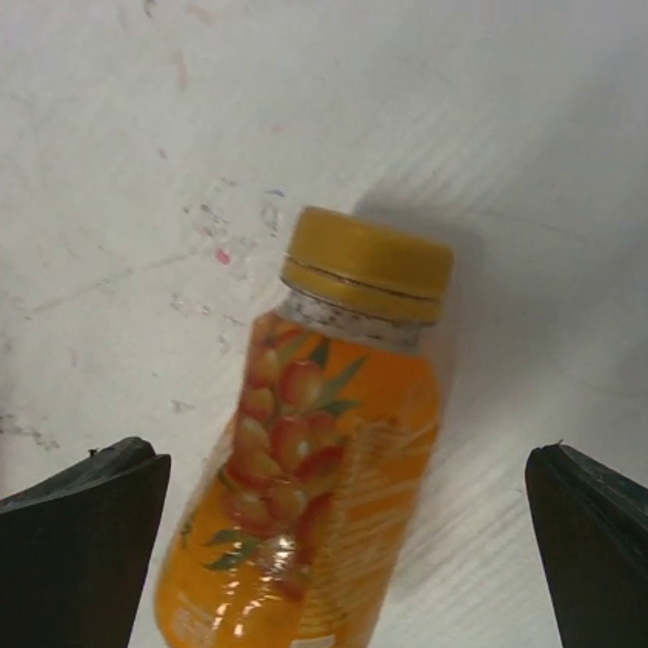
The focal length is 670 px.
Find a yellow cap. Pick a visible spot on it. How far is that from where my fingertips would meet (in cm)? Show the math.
Where the fingertips would meet: at (343, 450), depth ~ 14.9 cm
Yellow cap: at (364, 265), depth ~ 14.4 cm
Forward = object depth - fingertip depth = 14.4 - 14.9 = -0.5 cm
Right of the fingertips ~ 0.5 cm
Down from the fingertips ~ -4.0 cm
Straight-line distance = sqrt(forward**2 + right**2 + down**2) = sqrt((-0.5)**2 + 0.5**2 + (-4.0)**2) = 4.1 cm
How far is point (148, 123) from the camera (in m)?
0.200
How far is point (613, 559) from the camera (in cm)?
10.1
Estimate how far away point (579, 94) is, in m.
0.165
